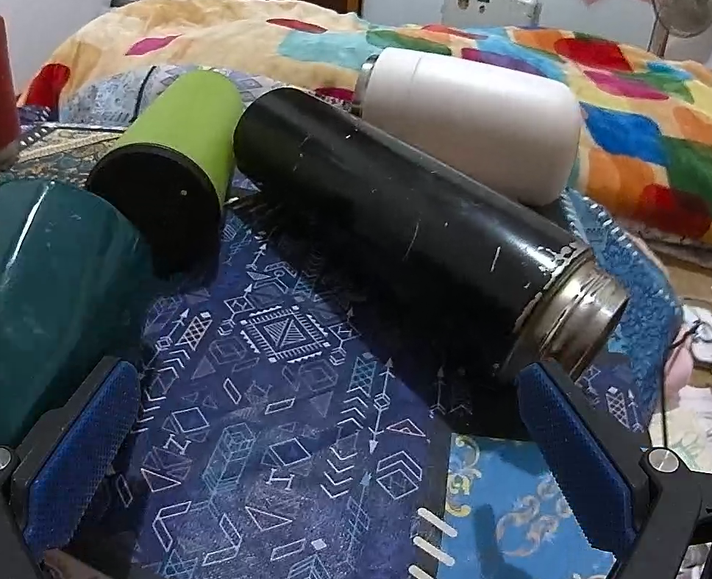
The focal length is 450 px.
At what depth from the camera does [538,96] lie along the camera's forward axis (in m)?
0.23

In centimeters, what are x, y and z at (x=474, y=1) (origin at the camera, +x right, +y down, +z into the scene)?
(45.9, -104.9, 140.6)

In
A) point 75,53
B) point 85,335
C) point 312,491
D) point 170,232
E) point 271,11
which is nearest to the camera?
point 85,335

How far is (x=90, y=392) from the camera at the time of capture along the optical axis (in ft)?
0.29

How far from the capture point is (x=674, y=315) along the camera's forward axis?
1.090 feet

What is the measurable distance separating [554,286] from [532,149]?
139 mm

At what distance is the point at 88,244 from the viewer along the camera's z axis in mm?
109

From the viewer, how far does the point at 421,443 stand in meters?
0.15

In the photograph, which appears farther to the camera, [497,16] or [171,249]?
[497,16]

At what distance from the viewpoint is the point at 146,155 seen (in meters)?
0.16

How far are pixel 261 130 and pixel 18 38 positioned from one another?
1.55m

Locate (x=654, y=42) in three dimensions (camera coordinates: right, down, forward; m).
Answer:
(1.271, -0.970, 1.383)

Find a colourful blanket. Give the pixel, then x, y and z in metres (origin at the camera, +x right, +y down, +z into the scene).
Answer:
(635, 118), at (0.467, -0.264, 0.610)

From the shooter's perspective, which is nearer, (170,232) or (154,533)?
(154,533)

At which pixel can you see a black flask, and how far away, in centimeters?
(414, 236), 15.8 centimeters

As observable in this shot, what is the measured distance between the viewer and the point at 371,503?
13.0cm

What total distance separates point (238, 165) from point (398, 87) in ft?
0.34

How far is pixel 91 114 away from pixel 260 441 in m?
0.57

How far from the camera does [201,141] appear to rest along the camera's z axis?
0.19m

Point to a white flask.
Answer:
[473, 126]
